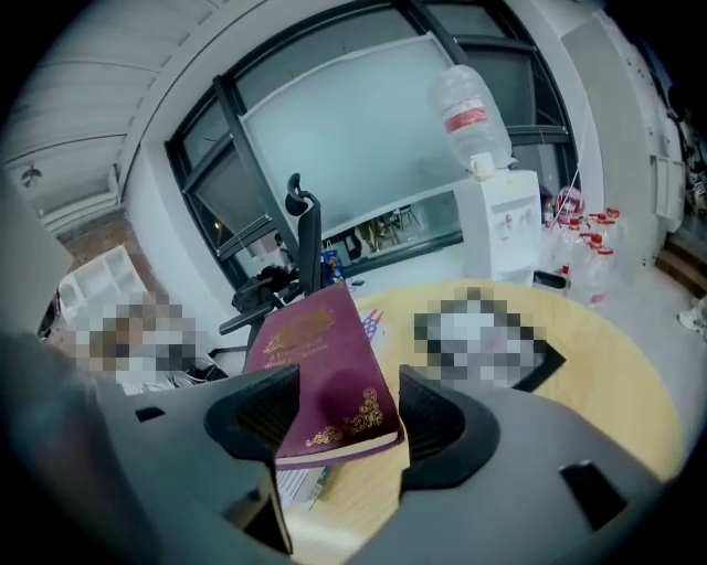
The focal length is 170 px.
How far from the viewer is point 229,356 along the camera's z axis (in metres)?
1.73

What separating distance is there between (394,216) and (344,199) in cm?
42.2

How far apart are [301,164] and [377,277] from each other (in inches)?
40.12

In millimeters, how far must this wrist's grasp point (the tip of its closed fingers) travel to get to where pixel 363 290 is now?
1006

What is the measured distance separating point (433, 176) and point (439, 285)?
1127 millimetres

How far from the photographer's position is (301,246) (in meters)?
0.98

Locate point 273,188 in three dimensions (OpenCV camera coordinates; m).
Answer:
(-0.610, -0.774, 1.164)

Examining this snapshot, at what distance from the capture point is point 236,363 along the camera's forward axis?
5.198 feet

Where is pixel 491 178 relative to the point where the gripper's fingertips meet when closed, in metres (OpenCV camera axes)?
(0.524, -0.443, 0.335)

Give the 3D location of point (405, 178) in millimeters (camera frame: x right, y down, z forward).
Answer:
(394, -748, 1027)

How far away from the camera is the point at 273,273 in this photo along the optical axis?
5.192 ft

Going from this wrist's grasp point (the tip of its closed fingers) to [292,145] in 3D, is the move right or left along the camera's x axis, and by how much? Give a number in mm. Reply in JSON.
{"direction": "left", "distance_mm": 418}

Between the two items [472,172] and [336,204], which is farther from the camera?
[336,204]

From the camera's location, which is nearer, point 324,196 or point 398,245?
point 324,196

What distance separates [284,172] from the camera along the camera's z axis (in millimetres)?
1103

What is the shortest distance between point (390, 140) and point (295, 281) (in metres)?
1.37

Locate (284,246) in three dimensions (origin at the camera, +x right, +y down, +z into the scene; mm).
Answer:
(-572, -335, 1396)

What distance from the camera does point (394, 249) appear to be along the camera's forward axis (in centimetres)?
137.0

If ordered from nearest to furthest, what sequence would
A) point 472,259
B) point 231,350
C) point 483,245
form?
point 483,245
point 472,259
point 231,350

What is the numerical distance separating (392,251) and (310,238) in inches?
33.25

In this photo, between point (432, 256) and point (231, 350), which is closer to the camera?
point (432, 256)

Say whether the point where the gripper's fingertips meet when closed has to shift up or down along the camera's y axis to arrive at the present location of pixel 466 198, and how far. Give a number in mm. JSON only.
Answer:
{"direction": "up", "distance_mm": 441}

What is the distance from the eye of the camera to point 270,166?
42.64 inches

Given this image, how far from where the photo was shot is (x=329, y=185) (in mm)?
1124

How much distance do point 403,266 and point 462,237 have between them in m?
0.52

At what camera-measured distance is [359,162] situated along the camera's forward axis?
101.9 cm

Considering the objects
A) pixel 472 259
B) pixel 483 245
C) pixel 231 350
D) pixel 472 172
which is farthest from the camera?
pixel 231 350
